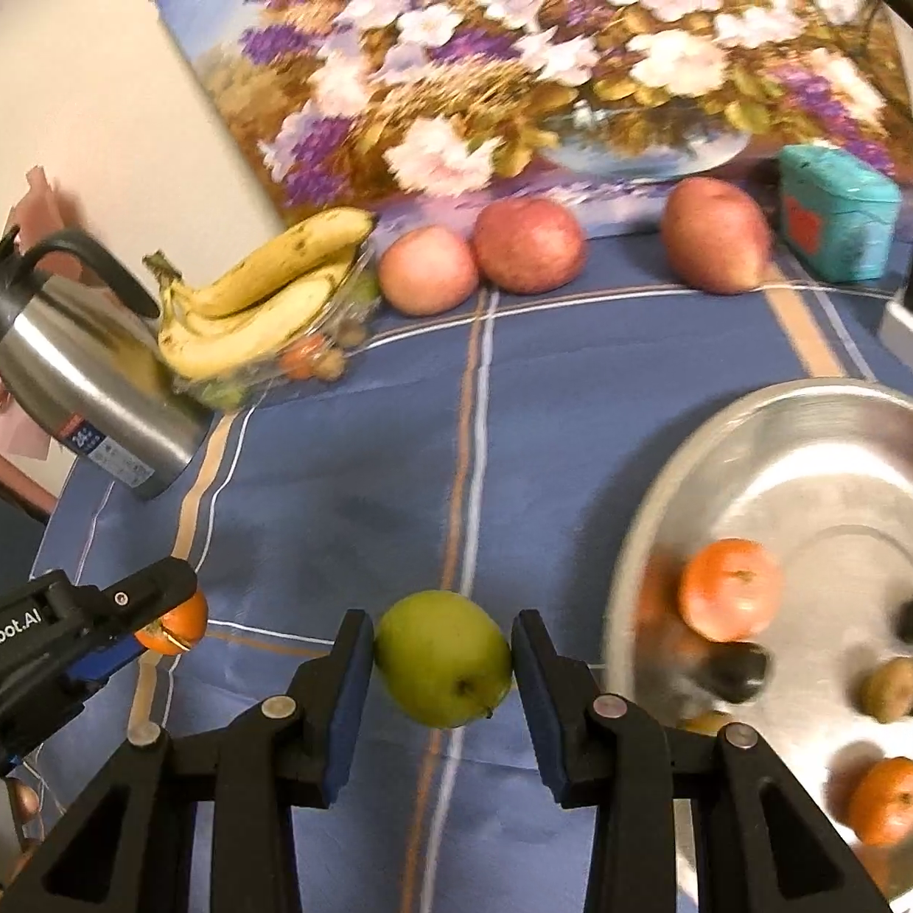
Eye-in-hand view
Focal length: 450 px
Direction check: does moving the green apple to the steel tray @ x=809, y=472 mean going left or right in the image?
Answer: right
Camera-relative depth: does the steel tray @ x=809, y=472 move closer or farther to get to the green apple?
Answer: closer
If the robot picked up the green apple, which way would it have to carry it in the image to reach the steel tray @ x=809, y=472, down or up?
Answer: up
